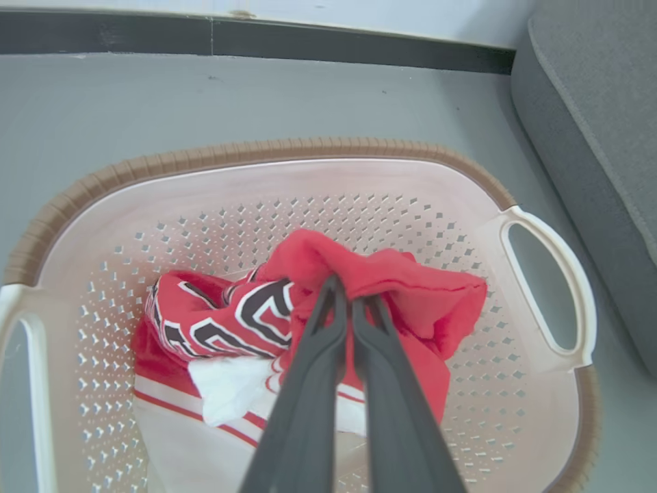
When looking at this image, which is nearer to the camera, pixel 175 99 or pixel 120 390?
pixel 120 390

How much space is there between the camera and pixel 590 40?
1.035 ft

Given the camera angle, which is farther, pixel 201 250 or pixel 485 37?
pixel 485 37

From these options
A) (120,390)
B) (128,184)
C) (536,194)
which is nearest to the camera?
(128,184)

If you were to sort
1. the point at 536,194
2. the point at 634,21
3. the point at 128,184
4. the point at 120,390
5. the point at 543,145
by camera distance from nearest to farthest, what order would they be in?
the point at 128,184, the point at 120,390, the point at 634,21, the point at 543,145, the point at 536,194

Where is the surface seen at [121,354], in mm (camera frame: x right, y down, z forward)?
(-128, 67, 216)

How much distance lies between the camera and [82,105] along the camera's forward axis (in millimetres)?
325

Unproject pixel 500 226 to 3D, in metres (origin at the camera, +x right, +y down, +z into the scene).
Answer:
(0.121, -0.014, 0.227)

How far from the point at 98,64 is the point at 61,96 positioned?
53mm

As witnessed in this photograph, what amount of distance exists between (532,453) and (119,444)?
24.0 centimetres

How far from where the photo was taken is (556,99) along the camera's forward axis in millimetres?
362

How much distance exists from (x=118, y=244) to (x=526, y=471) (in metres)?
0.261

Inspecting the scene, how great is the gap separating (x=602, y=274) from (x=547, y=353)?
250mm

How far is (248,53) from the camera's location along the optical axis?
1.316ft

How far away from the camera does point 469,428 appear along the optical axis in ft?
0.782

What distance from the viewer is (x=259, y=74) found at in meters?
0.403

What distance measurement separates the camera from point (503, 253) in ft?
0.755

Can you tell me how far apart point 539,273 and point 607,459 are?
0.740 feet

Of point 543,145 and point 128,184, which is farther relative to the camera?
point 543,145

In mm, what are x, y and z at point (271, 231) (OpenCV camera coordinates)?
(-41, -11, 247)

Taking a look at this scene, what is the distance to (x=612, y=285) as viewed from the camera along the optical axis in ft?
1.184

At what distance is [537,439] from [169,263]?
257mm

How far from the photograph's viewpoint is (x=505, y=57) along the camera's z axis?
1.712ft
